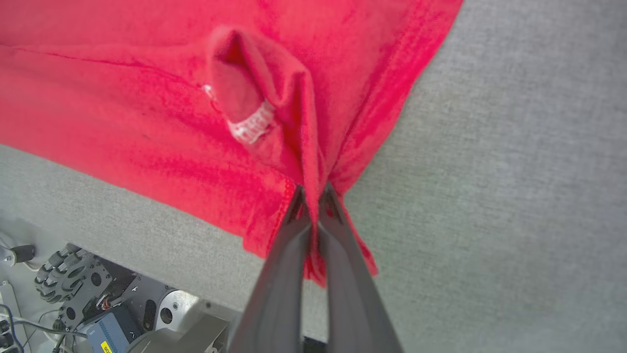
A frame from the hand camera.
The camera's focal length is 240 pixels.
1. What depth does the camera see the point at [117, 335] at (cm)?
37.5 centimeters
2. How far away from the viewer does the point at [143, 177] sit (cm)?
15.2 centimeters
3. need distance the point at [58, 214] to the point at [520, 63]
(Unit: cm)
30.8 centimeters
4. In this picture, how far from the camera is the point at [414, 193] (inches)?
4.6 inches
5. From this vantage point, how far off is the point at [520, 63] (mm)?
103 millimeters
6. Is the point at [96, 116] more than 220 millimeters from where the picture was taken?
no
